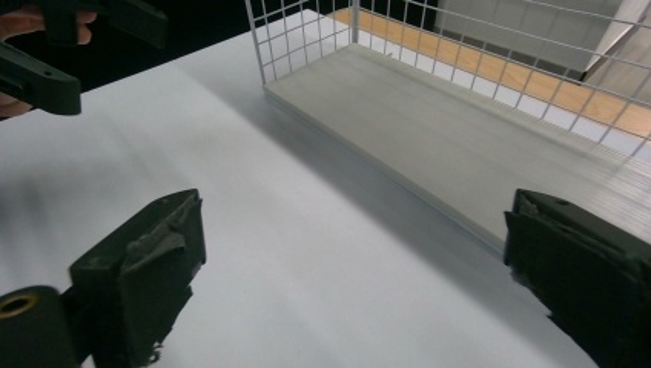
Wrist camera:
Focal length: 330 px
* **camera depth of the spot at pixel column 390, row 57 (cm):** 42.5
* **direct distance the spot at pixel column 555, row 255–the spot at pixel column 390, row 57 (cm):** 39.5
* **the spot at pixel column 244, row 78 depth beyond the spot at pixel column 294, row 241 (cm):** 16.6
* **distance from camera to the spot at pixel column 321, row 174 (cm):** 31.2
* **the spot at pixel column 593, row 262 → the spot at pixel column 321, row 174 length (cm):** 25.4
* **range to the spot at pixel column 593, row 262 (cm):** 6.5
